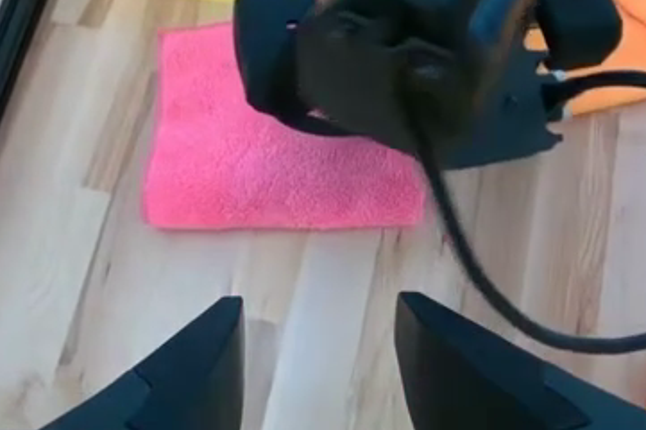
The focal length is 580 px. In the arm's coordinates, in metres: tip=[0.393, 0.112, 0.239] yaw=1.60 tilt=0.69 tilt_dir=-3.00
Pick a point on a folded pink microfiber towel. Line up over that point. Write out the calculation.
Folded pink microfiber towel: pixel (285, 154)
Going straight down, the gripper lands at: (322, 387)
Offset right in the image ≈ -0.019 m
Offset up in the image ≈ 0.145 m
Image right, in the arm's axes = (cos(yaw), sin(yaw)) = (cos(1.60), sin(1.60)) = (-0.029, 1.000)
Image up, in the arm's axes = (-sin(yaw), cos(yaw)) = (-1.000, -0.029)
Move = offset right * image right + offset up * image up = -0.019 * (-0.029, 1.000) + 0.145 * (-1.000, -0.029) = (-0.144, -0.023) m
New position = tip + move = (0.393, 0.112) + (-0.144, -0.023) = (0.249, 0.089) m
Length of the move = sqrt((-0.144)^2 + (-0.023)^2) = 0.146 m
Lined up to begin with (within 0.02 m)? 0.146 >= 0.02, so no
